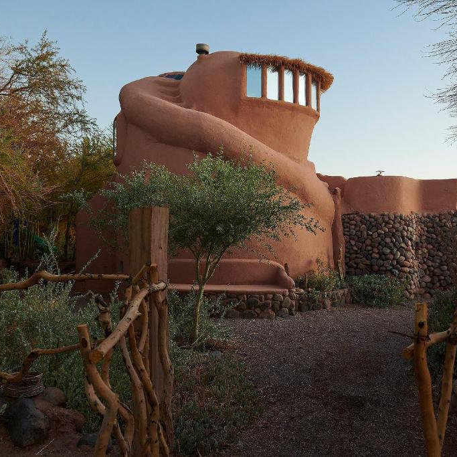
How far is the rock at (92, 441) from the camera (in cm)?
402.3
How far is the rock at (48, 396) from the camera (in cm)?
448.8
